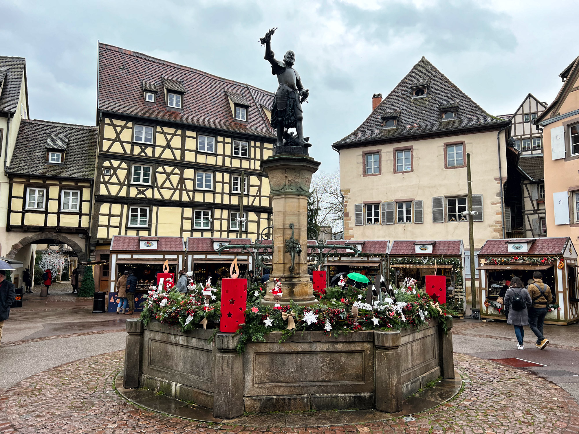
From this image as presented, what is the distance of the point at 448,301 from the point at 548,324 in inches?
144

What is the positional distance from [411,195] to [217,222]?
487 inches

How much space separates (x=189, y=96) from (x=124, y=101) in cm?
485

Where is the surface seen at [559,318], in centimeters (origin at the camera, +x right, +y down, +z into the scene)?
(949, 356, 1493)

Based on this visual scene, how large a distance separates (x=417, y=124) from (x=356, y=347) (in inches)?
828

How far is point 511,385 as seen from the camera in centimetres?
695

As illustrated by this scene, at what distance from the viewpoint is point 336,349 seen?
576cm

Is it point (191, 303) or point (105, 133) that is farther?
point (105, 133)

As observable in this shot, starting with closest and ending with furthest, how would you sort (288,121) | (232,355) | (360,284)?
(232,355) < (288,121) < (360,284)

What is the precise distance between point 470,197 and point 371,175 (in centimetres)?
799

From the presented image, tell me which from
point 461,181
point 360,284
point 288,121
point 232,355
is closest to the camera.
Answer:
point 232,355

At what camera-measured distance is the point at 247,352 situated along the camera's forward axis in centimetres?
560

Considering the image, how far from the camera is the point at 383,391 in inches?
220

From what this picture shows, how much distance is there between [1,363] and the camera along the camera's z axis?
8.49 meters

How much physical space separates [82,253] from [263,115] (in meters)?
16.1

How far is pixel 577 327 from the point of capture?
46.2ft

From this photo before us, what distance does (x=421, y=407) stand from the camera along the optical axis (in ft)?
18.9

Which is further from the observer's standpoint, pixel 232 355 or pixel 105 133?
pixel 105 133

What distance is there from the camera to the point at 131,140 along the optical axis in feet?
84.9

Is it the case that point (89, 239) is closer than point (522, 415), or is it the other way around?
point (522, 415)

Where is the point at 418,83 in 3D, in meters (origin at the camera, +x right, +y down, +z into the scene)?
(8.02, -8.32, 26.36)

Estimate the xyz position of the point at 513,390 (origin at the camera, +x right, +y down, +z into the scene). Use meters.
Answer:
(3.52, 2.73, 6.66)

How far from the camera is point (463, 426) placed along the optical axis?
514cm
